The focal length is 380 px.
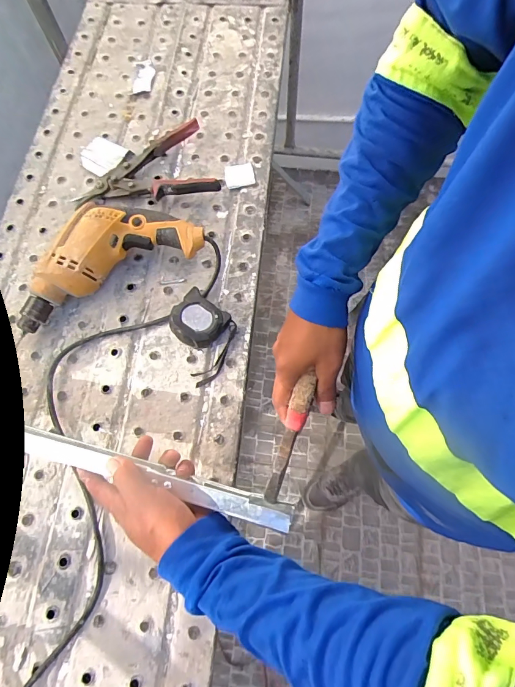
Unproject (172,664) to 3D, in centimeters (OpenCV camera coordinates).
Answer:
(-8.9, 33.5, 39.5)

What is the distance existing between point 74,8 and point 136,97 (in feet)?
1.371

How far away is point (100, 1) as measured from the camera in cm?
76.6

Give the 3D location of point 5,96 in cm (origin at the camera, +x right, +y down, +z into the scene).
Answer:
(-60.0, -58.7, 89.8)

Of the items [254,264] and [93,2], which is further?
[93,2]

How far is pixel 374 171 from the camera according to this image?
1.031 feet

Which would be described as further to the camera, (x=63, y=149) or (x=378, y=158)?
(x=63, y=149)

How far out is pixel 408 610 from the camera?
0.254m

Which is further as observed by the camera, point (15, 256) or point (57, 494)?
point (15, 256)

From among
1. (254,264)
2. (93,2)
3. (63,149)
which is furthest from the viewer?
(93,2)

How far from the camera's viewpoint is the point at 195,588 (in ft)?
0.938

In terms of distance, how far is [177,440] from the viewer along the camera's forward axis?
0.472 meters

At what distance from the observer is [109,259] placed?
51.0cm

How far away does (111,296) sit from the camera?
0.540 meters

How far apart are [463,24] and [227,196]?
0.395 meters

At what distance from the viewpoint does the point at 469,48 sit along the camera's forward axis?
0.270 metres

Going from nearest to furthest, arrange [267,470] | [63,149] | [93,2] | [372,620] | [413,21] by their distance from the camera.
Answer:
1. [372,620]
2. [413,21]
3. [63,149]
4. [93,2]
5. [267,470]

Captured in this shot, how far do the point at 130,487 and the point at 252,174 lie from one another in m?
0.503

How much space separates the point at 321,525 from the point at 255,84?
1.240m

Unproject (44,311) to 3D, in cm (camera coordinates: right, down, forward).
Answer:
(-28.3, -4.2, 50.2)

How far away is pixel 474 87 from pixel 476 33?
3.9cm

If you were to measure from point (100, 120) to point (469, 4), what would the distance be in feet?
2.027

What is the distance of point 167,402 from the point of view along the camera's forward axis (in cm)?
49.1
